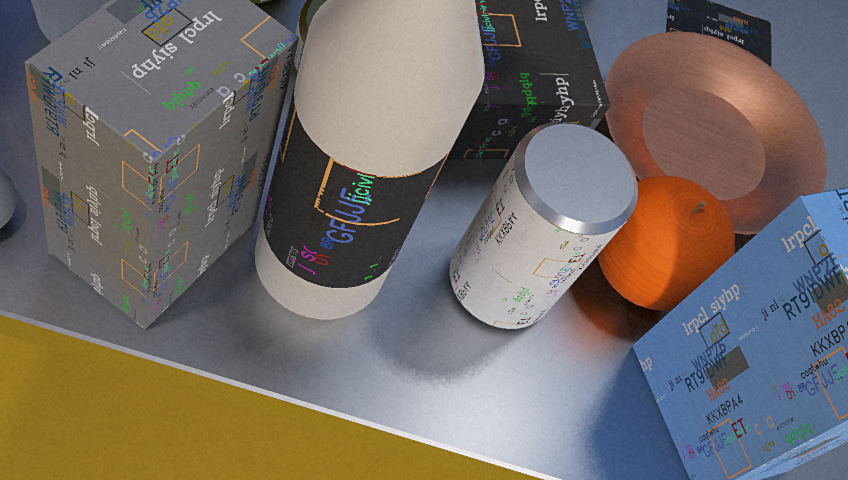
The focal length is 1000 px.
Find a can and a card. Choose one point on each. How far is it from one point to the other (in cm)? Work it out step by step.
Can: at (542, 224), depth ≈ 48.4 cm
Card: at (721, 25), depth ≈ 75.6 cm
Difference in the image plane ≈ 22.9 cm
Depth difference = 75.6 - 48.4 = 27.2 cm
Distance = sqrt(difference in the image plane^2 + depth difference^2) = sqrt(22.9^2 + 27.2^2) = 35.6 cm
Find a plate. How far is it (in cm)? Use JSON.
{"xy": [715, 124], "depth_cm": 70.0}
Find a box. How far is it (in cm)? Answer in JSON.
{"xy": [156, 140], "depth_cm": 39.1}
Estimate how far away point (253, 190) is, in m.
0.528
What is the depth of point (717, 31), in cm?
75.2
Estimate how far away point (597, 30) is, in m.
0.720
